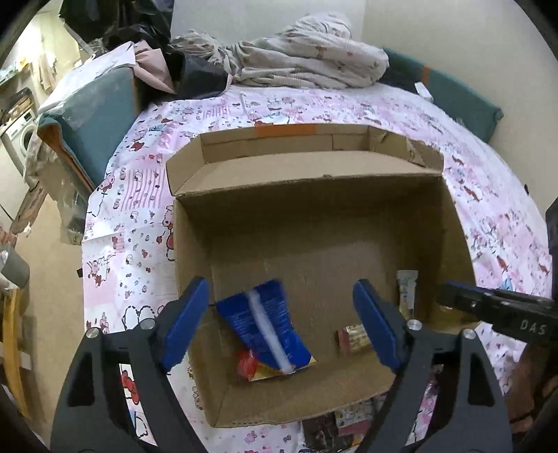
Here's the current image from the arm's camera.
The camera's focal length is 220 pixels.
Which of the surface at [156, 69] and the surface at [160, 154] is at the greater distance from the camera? the surface at [156, 69]
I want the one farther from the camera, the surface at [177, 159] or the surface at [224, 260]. the surface at [224, 260]
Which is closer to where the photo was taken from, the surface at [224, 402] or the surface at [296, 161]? the surface at [224, 402]
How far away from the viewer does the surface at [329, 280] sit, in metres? 0.242 m
